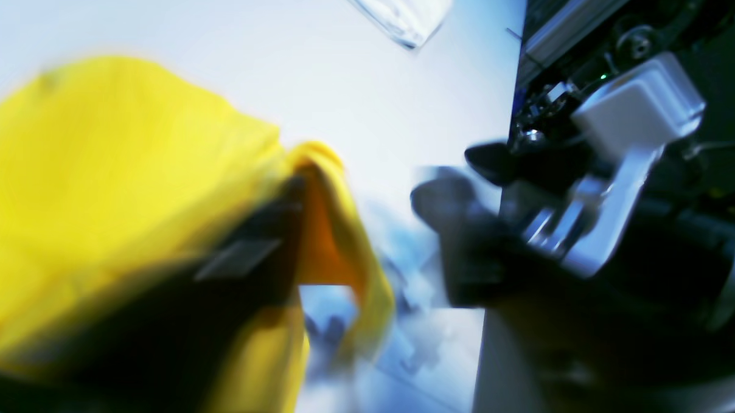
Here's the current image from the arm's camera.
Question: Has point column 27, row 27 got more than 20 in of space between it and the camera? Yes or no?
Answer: no

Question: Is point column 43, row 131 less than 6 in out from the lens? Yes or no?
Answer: no

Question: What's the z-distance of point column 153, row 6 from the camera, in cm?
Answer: 30.6 cm

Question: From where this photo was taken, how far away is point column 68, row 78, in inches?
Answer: 9.8 in

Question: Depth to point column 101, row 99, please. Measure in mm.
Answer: 255 mm

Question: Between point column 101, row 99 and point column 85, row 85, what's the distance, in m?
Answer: 0.015 m

